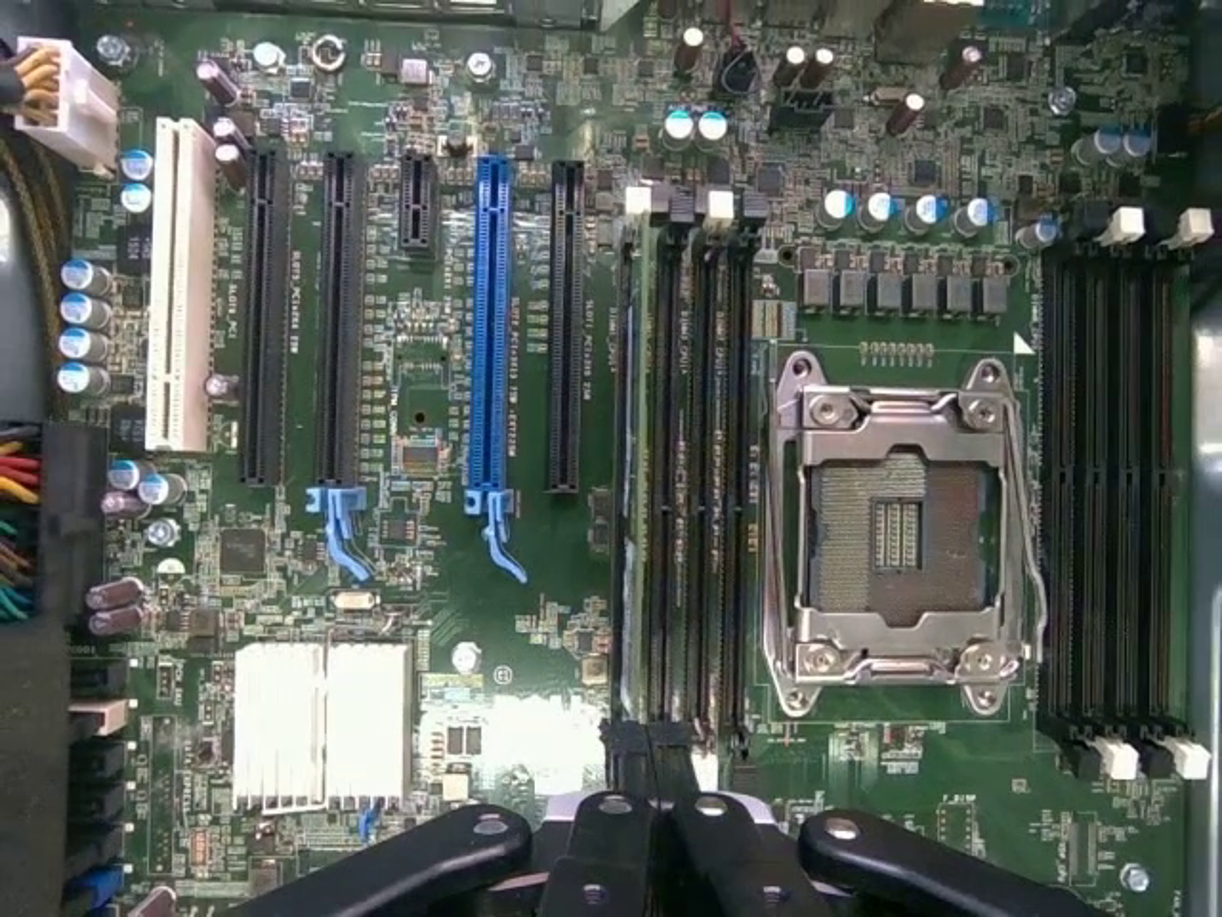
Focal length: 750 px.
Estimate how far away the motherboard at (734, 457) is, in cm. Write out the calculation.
Actual size ≈ 30.6 cm
Edge pixels: (113, 459), (1184, 456)
Apparent size = √((1184 - 113)² + (459 - 456)²) = 1071 px
Depth = focal length · actual size / apparent size = 750 · 30.6 / 1071 = 21.4 cm
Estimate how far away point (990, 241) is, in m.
0.220
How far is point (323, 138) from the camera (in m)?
0.209
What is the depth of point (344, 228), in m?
0.202
